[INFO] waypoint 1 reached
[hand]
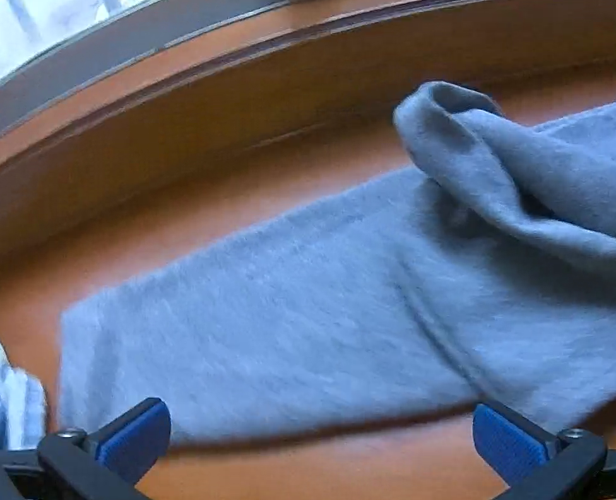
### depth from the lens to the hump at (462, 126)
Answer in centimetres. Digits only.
27.9

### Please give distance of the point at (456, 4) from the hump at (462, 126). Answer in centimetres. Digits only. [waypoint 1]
17.1

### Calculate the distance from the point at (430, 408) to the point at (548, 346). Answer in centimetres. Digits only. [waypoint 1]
7.5

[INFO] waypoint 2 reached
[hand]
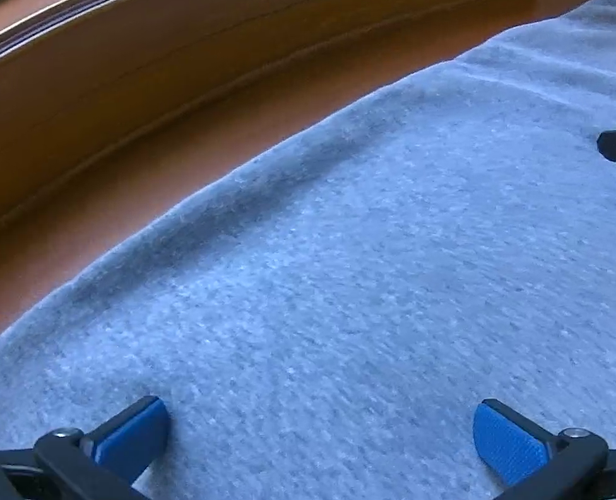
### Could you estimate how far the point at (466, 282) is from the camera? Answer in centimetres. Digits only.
17.8

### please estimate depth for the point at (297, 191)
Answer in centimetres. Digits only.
21.9

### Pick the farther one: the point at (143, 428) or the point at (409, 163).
point at (409, 163)

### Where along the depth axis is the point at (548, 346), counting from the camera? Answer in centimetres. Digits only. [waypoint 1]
23.4

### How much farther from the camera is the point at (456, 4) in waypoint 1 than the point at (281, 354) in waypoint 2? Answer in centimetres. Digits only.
20.2

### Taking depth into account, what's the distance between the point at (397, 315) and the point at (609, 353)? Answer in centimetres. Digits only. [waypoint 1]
12.8

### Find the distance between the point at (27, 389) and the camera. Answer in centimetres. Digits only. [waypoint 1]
29.9

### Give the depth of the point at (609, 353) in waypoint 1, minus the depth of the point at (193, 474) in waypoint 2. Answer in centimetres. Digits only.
8.2

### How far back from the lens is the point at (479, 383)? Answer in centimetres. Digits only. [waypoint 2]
15.0

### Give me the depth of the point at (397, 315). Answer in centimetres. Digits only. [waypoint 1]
27.5

